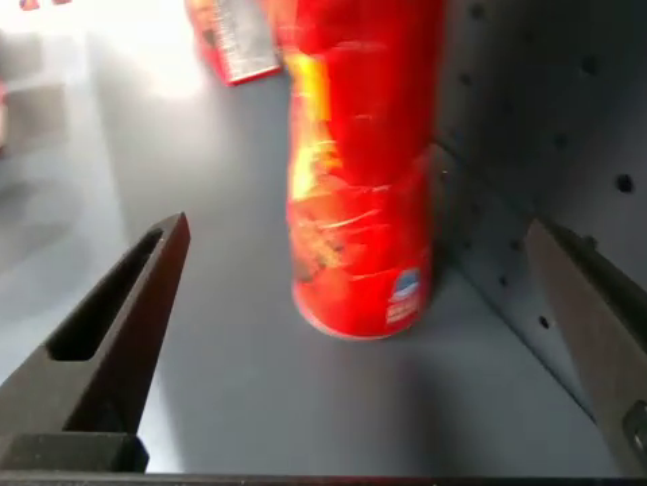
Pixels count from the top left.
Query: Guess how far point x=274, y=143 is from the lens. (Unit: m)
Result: approx. 0.324 m
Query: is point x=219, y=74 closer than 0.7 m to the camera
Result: yes
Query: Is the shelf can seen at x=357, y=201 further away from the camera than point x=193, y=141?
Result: no
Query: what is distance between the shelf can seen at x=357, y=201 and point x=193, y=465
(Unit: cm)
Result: approx. 13.1 cm
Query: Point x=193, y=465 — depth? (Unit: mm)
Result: approx. 186 mm
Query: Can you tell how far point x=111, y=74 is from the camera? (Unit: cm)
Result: approx. 40.5 cm
